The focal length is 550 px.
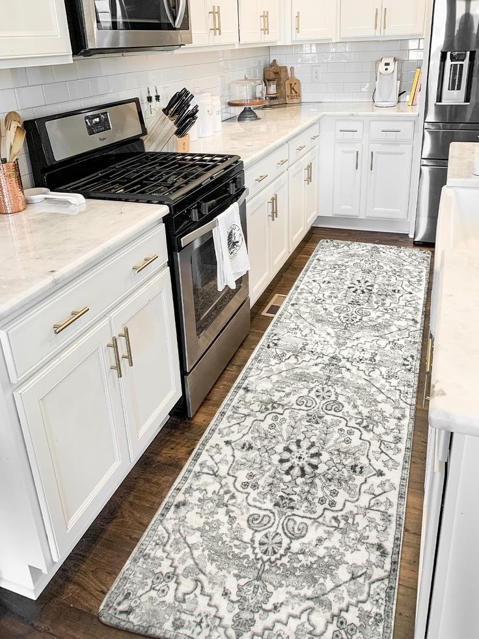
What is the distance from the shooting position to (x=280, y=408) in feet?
7.87

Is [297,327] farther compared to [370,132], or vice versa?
[370,132]

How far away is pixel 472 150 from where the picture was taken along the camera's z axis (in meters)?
2.43

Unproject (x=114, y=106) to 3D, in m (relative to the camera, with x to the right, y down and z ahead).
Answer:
(-0.56, -0.96, 2.50)

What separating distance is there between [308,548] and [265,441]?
1.74 ft

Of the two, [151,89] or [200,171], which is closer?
[200,171]

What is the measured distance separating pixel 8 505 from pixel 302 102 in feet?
13.9

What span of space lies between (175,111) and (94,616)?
223 centimetres

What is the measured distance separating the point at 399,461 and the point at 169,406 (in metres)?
0.90

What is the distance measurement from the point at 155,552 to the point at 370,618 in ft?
2.19

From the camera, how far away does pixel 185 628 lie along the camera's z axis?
1.50 meters

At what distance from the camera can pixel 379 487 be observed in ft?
6.40

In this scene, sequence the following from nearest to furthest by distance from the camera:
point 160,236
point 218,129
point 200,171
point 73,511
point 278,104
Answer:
point 73,511 < point 160,236 < point 200,171 < point 218,129 < point 278,104

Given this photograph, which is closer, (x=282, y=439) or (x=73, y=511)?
(x=73, y=511)

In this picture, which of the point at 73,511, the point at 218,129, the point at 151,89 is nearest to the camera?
the point at 73,511

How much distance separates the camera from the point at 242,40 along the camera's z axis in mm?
3461

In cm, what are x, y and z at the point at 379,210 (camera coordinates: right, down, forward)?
(110, -86, 434)

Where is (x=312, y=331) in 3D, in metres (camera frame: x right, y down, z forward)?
(0.40, 0.06, 3.01)

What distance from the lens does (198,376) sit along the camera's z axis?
2.38 m

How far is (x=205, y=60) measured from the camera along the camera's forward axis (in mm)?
3631

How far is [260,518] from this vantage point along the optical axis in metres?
1.84

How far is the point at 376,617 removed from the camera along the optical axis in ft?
4.95

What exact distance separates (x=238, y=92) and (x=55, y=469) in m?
3.34
